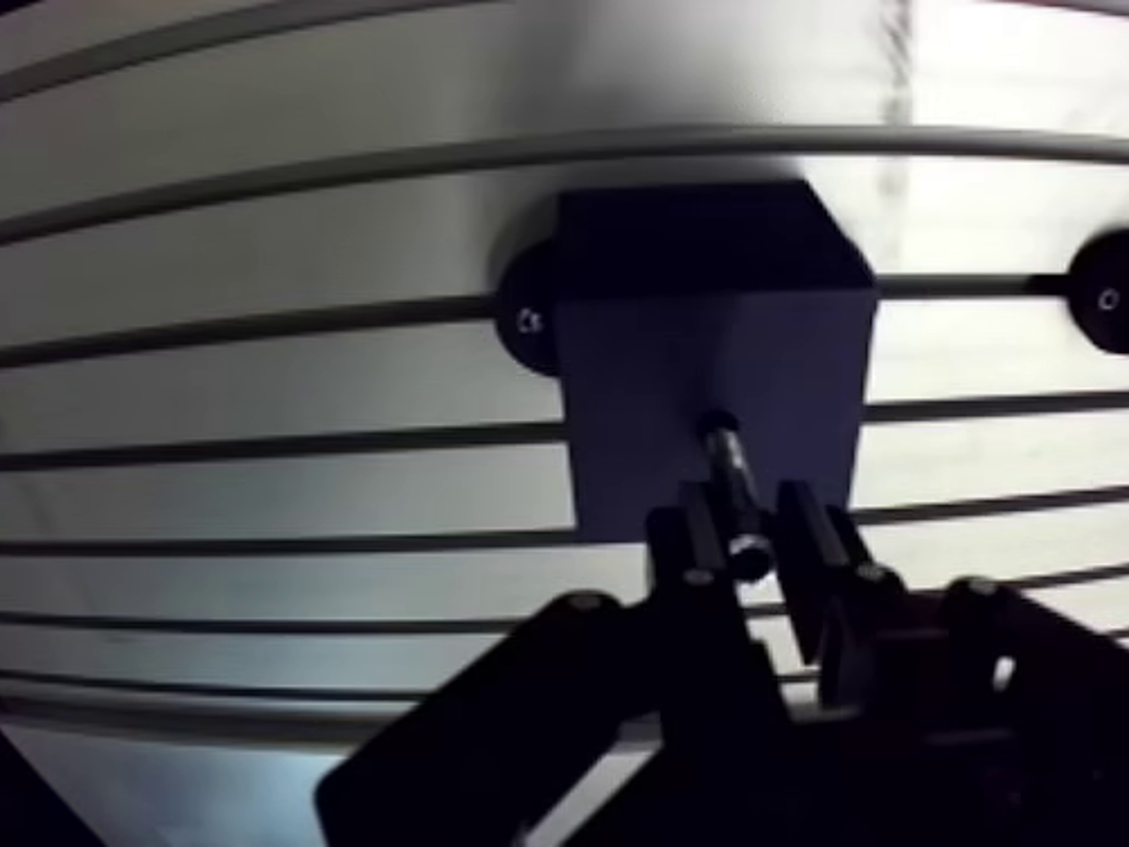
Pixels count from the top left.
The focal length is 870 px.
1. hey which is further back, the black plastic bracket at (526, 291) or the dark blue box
black plastic bracket
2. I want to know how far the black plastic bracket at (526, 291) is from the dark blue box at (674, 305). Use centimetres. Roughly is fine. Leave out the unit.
7
